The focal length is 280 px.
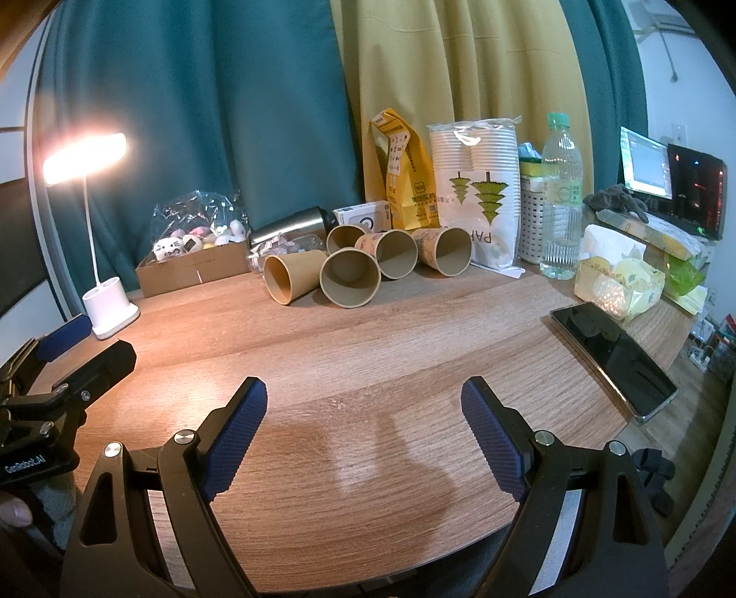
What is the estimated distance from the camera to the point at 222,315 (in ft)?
1.226

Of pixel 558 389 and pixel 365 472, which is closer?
pixel 365 472

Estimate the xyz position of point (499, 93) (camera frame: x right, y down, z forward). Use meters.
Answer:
(0.330, -0.510, 0.489)

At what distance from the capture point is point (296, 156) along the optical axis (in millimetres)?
504

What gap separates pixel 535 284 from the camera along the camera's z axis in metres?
0.337

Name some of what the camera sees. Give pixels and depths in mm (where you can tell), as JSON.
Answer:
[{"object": "steel flask", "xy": [292, 225], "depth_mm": 524}, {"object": "yellow pouch", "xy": [403, 180], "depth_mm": 459}, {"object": "clear water bottle", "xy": [560, 198]}, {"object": "white perforated basket", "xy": [531, 216], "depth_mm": 360}, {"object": "dark phone", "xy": [614, 357]}, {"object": "wooden table", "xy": [368, 358], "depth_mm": 263}]

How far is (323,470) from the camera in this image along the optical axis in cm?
16.2

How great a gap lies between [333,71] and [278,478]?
0.674 m

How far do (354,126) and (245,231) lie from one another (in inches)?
12.80

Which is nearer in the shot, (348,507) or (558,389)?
(348,507)

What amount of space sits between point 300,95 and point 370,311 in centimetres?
45.3

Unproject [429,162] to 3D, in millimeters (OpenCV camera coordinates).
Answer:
(114, -243, 439)

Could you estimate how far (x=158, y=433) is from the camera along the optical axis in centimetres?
18.5

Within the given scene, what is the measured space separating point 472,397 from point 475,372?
13.6 cm

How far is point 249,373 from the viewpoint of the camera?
10.14 inches

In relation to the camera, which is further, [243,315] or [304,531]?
[243,315]

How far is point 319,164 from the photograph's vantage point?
52.9 cm

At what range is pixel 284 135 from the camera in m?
0.474
